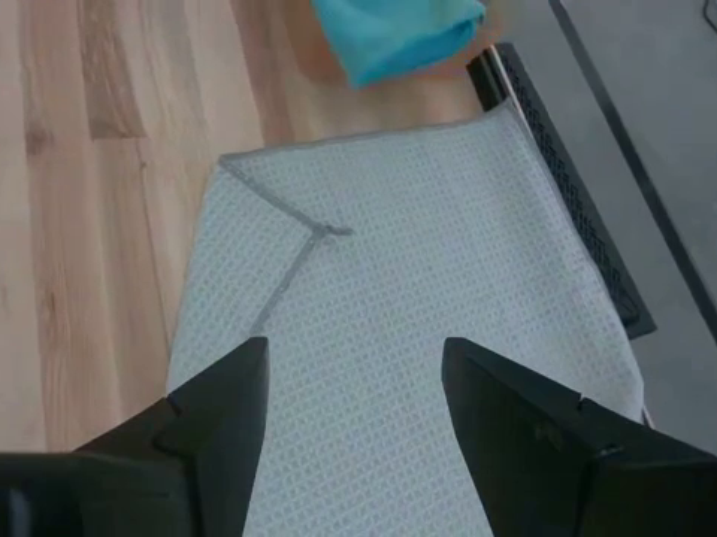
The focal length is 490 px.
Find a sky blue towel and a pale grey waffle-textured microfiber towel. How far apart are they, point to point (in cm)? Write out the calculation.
Sky blue towel: at (390, 36), depth: about 38.9 cm
Pale grey waffle-textured microfiber towel: at (387, 239), depth: about 39.3 cm
Difference in the image plane: about 16.4 cm
Depth difference = 39.3 - 38.9 = 0.4 cm
Straight-line distance = sqrt(difference in the image plane^2 + depth difference^2) = sqrt(16.4^2 + 0.4^2) = 16.4 cm
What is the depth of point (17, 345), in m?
0.300
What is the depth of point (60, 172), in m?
0.344
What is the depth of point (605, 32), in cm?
203.2
